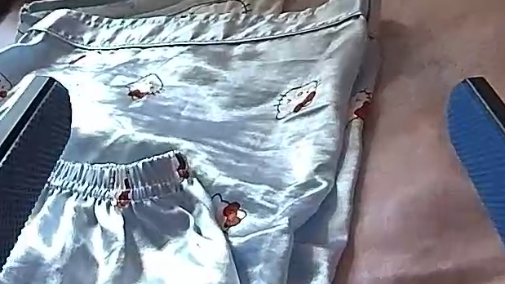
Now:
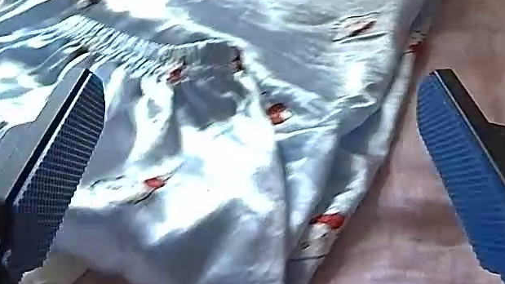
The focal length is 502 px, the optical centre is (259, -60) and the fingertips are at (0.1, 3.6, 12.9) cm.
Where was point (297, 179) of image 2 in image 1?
out of view
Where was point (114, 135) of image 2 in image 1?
[75, 273]
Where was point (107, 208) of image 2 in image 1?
out of view
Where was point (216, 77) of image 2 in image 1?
[161, 195]
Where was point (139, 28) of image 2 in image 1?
[86, 147]
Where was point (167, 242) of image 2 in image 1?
out of view
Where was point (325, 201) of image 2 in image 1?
out of view
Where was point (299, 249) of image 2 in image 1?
out of view
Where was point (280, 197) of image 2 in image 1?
out of view
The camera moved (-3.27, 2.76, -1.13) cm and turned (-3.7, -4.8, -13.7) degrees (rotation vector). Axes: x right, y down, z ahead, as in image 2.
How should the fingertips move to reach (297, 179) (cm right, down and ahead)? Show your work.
Match in image 1: out of view, so can't triangulate
Depth by eye: about 18.7 cm
Right of the camera: about 1.5 cm
Down from the camera: about 9.7 cm
Offset = (right, down, depth) - fingertips = (1.5, 9.7, 18.7) - (0.1, 3.6, 12.9) = (1.4, 6.1, 5.8) cm
Would closing now pinch that exact spot? no
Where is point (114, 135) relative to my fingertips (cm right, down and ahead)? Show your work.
Match in image 1: (75, 273)
Lens distortion: too large to triangulate
Depth by eye: about 20.2 cm
Right of the camera: about -6.3 cm
Down from the camera: about 8.6 cm
Offset = (right, down, depth) - fingertips = (-6.3, 8.6, 20.2) - (0.1, 3.6, 12.9) = (-6.4, 5.0, 7.3) cm
Would closing now pinch that exact spot? no
